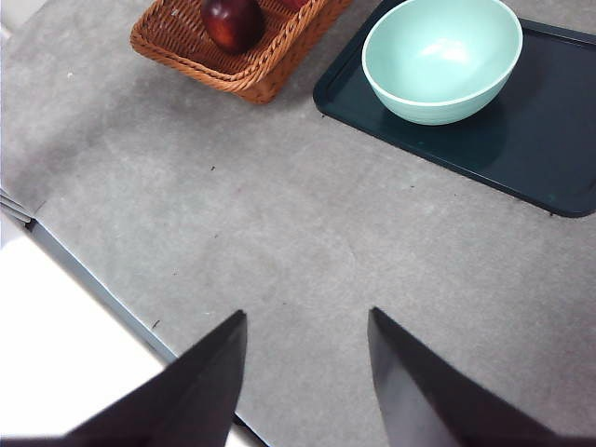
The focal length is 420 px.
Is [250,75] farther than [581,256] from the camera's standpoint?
Yes

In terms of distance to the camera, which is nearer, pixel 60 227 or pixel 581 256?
pixel 581 256

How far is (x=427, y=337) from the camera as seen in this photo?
0.980ft

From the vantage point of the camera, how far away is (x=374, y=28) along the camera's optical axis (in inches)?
14.05

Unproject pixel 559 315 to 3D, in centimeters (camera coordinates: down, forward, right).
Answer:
(6.2, 28.1, 16.9)

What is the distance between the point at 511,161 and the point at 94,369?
387 millimetres

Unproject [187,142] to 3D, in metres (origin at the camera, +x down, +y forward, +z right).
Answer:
(-0.085, 0.449, -0.126)

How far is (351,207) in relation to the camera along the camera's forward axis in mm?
360

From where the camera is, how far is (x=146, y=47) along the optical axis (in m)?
0.44

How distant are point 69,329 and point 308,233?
238 mm

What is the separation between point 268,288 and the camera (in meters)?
0.35

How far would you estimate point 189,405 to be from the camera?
0.08 m

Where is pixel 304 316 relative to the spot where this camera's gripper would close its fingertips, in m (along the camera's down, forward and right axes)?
(0.044, 0.207, -0.001)

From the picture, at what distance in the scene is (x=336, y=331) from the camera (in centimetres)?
31.8

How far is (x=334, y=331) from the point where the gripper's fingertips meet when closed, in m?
0.20

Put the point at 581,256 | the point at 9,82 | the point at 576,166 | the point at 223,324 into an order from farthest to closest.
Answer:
the point at 9,82 > the point at 576,166 > the point at 581,256 > the point at 223,324

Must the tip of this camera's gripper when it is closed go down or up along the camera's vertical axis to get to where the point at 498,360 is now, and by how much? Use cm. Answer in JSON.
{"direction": "down", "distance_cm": 6.2}

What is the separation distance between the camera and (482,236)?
0.32 meters

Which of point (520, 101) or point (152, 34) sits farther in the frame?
point (152, 34)

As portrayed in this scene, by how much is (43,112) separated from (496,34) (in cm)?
53.5

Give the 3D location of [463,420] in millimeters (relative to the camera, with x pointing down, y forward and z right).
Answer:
(33, 69, 26)

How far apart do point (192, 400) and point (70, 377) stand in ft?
1.16

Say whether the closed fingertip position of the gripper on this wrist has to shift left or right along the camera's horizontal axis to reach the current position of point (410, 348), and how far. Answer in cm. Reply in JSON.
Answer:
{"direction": "right", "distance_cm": 2.3}

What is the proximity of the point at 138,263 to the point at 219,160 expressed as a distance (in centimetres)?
12.6

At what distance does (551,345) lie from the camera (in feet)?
0.90

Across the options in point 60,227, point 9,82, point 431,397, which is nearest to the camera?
point 431,397

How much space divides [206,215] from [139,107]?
0.621 ft
